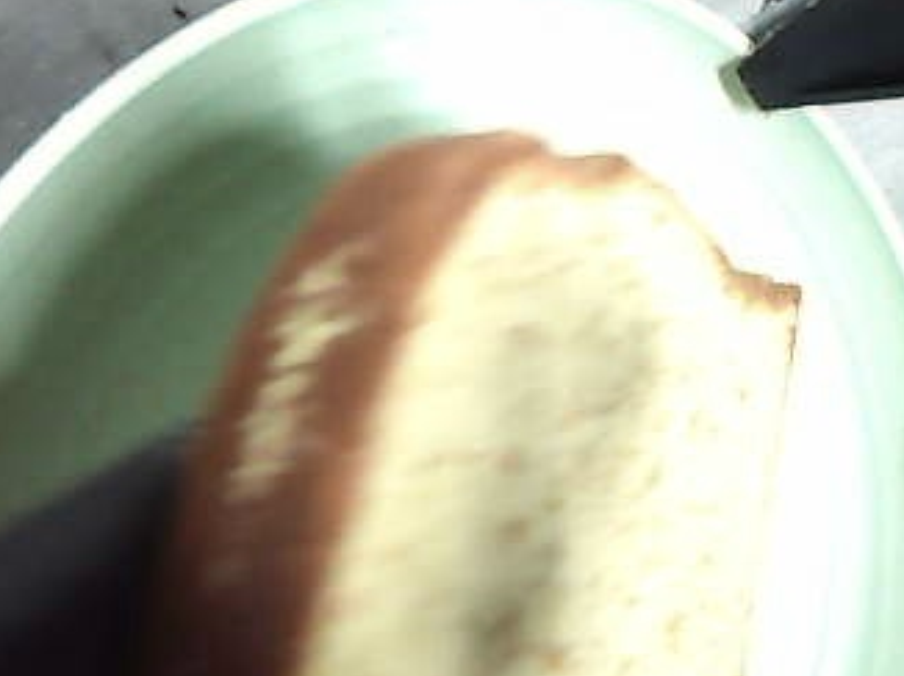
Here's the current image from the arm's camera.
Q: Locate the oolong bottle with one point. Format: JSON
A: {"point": null}
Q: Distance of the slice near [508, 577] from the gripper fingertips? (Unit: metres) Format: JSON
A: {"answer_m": 0.03}
